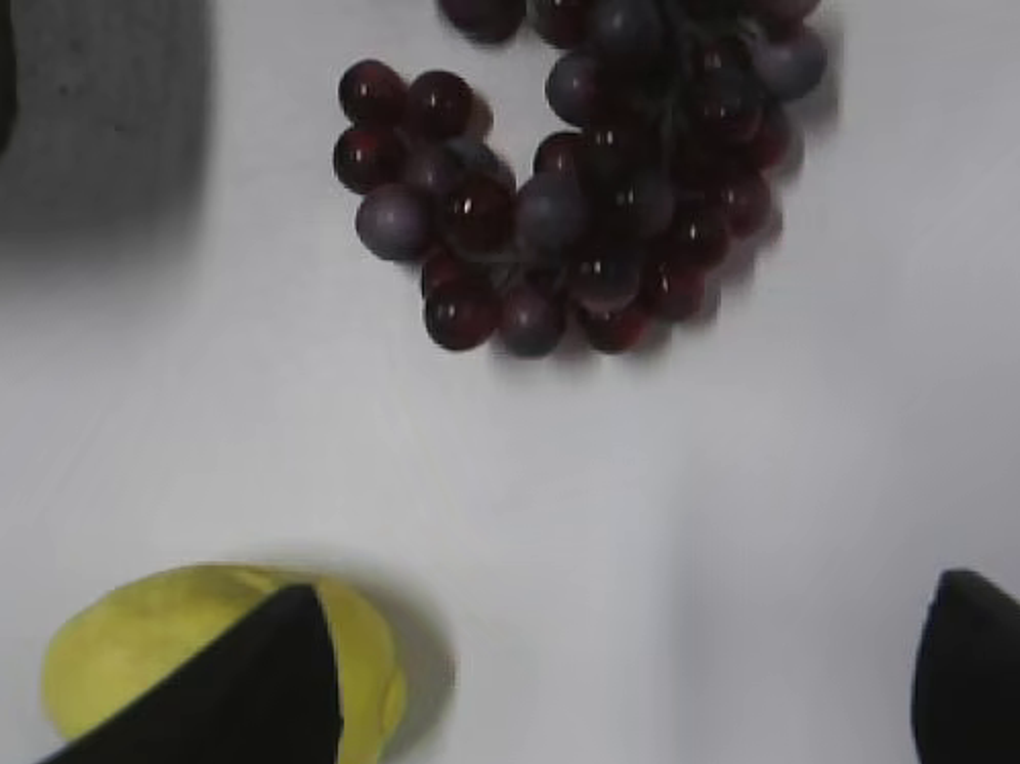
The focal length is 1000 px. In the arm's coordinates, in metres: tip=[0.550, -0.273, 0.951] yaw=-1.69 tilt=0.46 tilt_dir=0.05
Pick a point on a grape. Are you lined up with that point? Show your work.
Grape: pixel (599, 185)
Where the gripper would land: (671, 555)
Error right in the image ≈ -0.015 m
Error up in the image ≈ 0.094 m
Image right, in the arm's axes = (cos(yaw), sin(yaw)) = (cos(-1.69), sin(-1.69)) = (-0.119, -0.993)
Image up, in the arm's axes = (-sin(yaw), cos(yaw)) = (0.993, -0.119)
Move = error right * image right + error up * image up = -0.015 * (-0.119, -0.993) + 0.094 * (0.993, -0.119) = (0.095, 0.004) m
Target = tip + move = (0.550, -0.273) + (0.095, 0.004) = (0.645, -0.269) m
Distance to move = sqrt(0.095^2 + 0.004^2) = 0.095 m
Lined up (within 0.02 m)? 0.095 >= 0.02, so no
